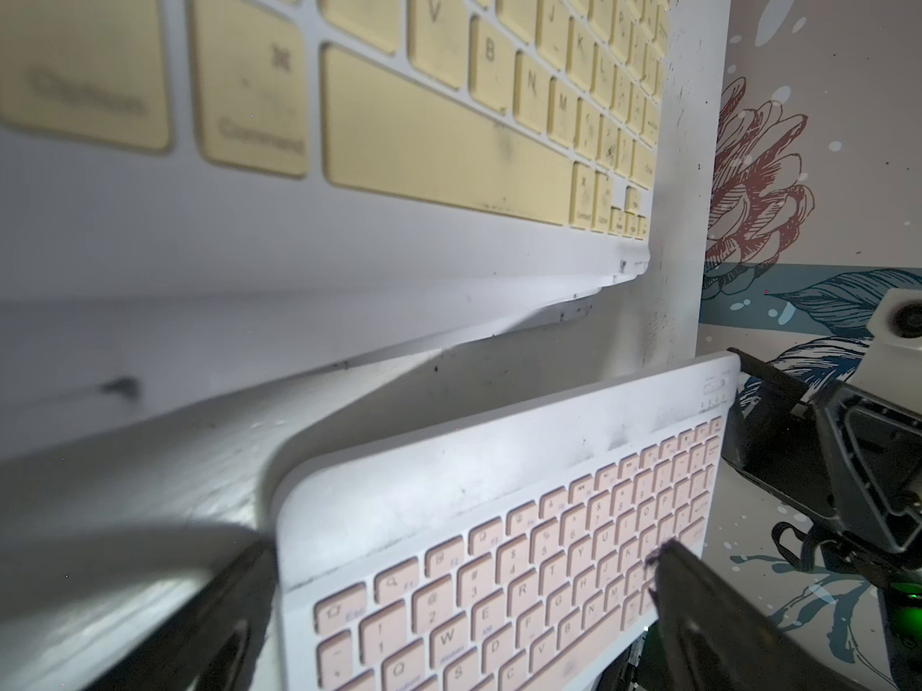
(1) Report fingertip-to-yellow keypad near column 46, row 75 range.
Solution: It's 10.3 cm.
